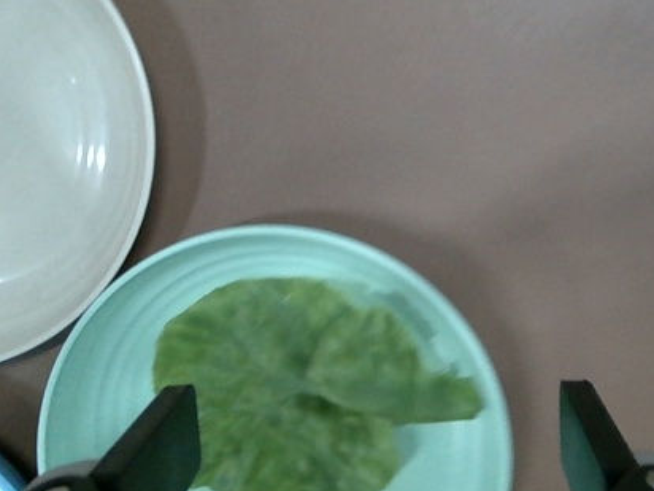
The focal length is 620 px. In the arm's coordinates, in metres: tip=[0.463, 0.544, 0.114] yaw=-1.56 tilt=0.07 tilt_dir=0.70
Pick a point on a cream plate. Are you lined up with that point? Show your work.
Cream plate: at (5, 132)
Going straight down, the gripper lands at: (402, 299)
Offset right in the picture ≈ -0.175 m
Offset up in the picture ≈ 0.071 m
Picture right, in the arm's axes = (cos(yaw), sin(yaw)) = (cos(-1.56), sin(-1.56)) = (0.011, -1.000)
Picture up, in the arm's axes = (-sin(yaw), cos(yaw)) = (1.000, 0.011)
Move = offset right × picture right + offset up × picture up = -0.175 × (0.011, -1.000) + 0.071 × (1.000, 0.011) = (0.069, 0.176) m
New position = tip + move = (0.463, 0.544) + (0.069, 0.176) = (0.532, 0.720) m
Length of the move = √(0.069² + 0.176²) = 0.189 m
Lined up (within 0.02 m)? 0.189 ≥ 0.02, so no
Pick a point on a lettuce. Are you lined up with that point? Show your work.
Lettuce: at (299, 390)
Going straight down, the gripper lands at: (402, 299)
Offset right in the picture ≈ -0.044 m
Offset up in the picture ≈ -0.038 m
Picture right, in the arm's axes = (cos(yaw), sin(yaw)) = (cos(-1.56), sin(-1.56)) = (0.011, -1.000)
Picture up, in the arm's axes = (-sin(yaw), cos(yaw)) = (1.000, 0.011)
Move = offset right × picture right + offset up × picture up = -0.044 × (0.011, -1.000) + (-0.038) × (1.000, 0.011) = (-0.038, 0.044) m
New position = tip + move = (0.463, 0.544) + (-0.038, 0.044) = (0.425, 0.588) m
Length of the move = √((-0.038)² + 0.044²) = 0.058 m
Lined up (within 0.02 m)? 0.058 ≥ 0.02, so no
